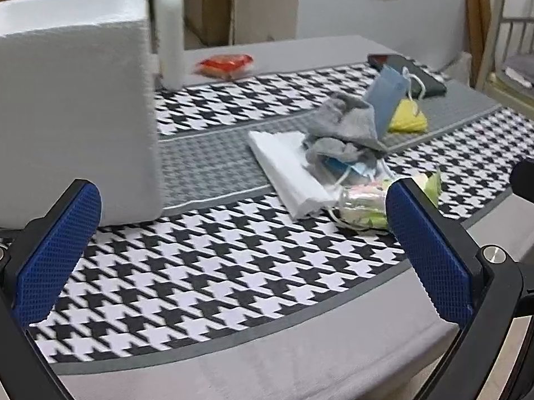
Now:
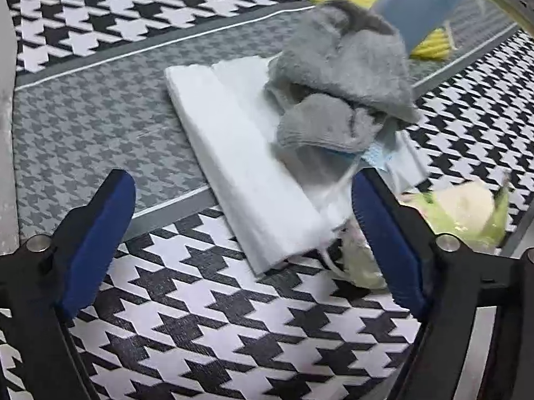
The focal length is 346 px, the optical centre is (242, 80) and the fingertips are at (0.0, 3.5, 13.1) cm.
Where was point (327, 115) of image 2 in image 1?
[330, 144]
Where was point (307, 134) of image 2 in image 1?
[318, 151]
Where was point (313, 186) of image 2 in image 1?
[325, 183]
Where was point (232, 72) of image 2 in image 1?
[284, 137]
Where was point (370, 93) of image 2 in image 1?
[354, 135]
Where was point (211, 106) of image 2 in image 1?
[272, 149]
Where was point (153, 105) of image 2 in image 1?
[240, 152]
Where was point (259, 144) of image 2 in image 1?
[297, 165]
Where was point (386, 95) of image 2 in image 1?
[362, 135]
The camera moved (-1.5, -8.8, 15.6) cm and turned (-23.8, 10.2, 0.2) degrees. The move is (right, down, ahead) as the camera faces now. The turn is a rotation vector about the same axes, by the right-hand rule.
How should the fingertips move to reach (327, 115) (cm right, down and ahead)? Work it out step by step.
In image 1: (330, 144)
Lens distortion: small
Corrected for the turn = (330, 144) rotated by (23.8, -10.2, -0.2) degrees = (266, -2)
Parallax in y = -2 - 115 = -117 px
Pixels from centre = -2 - 80 = -82 px
Depth = (focal length · move down - pixels from centre · move ahead) / parallax = (346 · (-8.8) - (-82) · 15.6) / (-117) = (-3044.8 - (-1279.2)) / (-117) = -1765.6 / (-117) = 15.1 cm
Right of the camera = (x - centre x) · depth / focal length = (327 - 242) · 15.1 / 346 = 3.7 cm
Down from the camera = (y - centre y) · depth / focal length = (115 - 80) · 15.1 / 346 = 1.5 cm
From the fingertips = (right, down, depth) - fingertips = (3.7, 1.5, 15.1) - (0.0, 3.5, 13.1) = (3.7, -2.0, 2.0) cm
Is that point where the fingertips would close? no
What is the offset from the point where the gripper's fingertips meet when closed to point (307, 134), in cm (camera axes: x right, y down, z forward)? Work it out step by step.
In image 1: (318, 151)
Lens distortion: small
Corrected for the turn = (318, 151) rotated by (23.8, -10.2, -0.2) degrees = (254, 5)
Parallax in y = 5 - 134 = -129 px
Pixels from centre = 5 - 80 = -75 px
Depth = (focal length · move down - pixels from centre · move ahead) / parallax = (346 · (-8.8) - (-75) · 15.6) / (-129) = (-3044.8 - (-1170)) / (-129) = -1874.8 / (-129) = 14.5 cm
Right of the camera = (x - centre x) · depth / focal length = (307 - 242) · 14.5 / 346 = 2.7 cm
Down from the camera = (y - centre y) · depth / focal length = (134 - 80) · 14.5 / 346 = 2.3 cm
From the fingertips = (right, down, depth) - fingertips = (2.7, 2.3, 14.5) - (0.0, 3.5, 13.1) = (2.7, -1.2, 1.4) cm
Is that point where the fingertips would close? no
